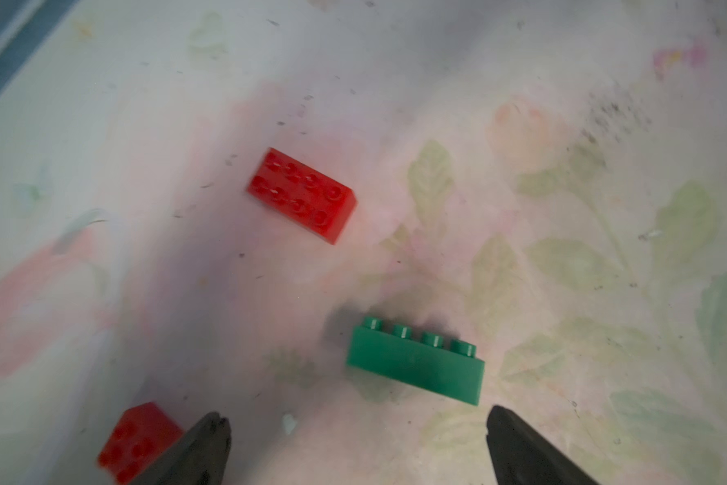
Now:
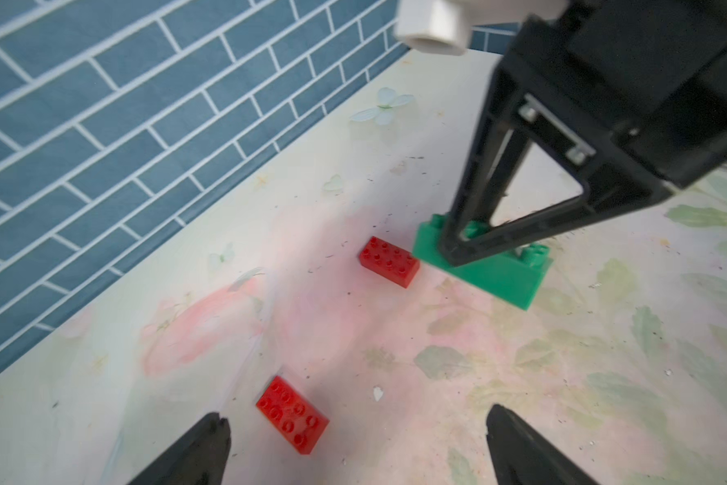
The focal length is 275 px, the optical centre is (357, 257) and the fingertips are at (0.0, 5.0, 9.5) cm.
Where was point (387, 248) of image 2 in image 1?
[295, 174]
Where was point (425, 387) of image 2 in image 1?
[359, 414]
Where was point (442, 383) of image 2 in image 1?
[385, 407]
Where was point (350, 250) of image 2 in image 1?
[240, 173]
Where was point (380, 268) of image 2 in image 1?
[288, 212]
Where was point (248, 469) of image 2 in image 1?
out of view
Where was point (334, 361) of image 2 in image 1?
[223, 371]
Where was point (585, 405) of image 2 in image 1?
[600, 443]
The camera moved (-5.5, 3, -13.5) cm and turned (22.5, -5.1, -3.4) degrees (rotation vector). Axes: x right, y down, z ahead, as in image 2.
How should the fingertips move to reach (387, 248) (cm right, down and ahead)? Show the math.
In image 1: (295, 174)
Lens distortion: small
Without the rotation = (295, 174) rotated by (-22.5, 5.1, 3.4) degrees = (324, 282)
Disparity in x = 324 − 387 = -63 px
Pixels from centre = 324 − 357 = -33 px
Depth = (focal length × move right − pixels from centre × move ahead) / disparity = (275 × (-5.5) − (-33) × (-13.5)) / (-63) = (-1512.5 − 445.5) / (-63) = -1958 / (-63) = 31.1 cm
Right of the camera = (x − centre x) × depth / focal length = (387 − 357) × 31.1 / 275 = 3.4 cm
Down from the camera = (y − centre y) × depth / focal length = (248 − 257) × 31.1 / 275 = -1.0 cm
From the fingertips = (right, down, depth) − fingertips = (3.4, -1.0, 31.1) − (0.0, 5.0, 9.5) = (3.4, -6.0, 21.6) cm
Is that point where the fingertips would close? no
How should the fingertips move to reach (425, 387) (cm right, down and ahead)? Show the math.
In image 1: (359, 414)
Lens distortion: small
Without the rotation = (359, 414) rotated by (-22.5, 5.1, 3.4) degrees = (372, 614)
Disparity in y = 614 − 387 = 227 px
Pixels from centre = 614 − 257 = 357 px
Depth = (focal length × move down − pixels from centre × move ahead) / disparity = (275 × 3 − 357 × (-13.5)) / 227 = (825 − (-4819.5)) / 227 = 5644.5 / 227 = 24.9 cm
Right of the camera ≈ 6.1 cm
Down from the camera ≈ 10.9 cm
From the fingertips = (right, down, depth) − fingertips = (6.1, 10.9, 24.9) − (0.0, 5.0, 9.5) = (6.1, 5.9, 15.4) cm
Is that point where the fingertips would close? no
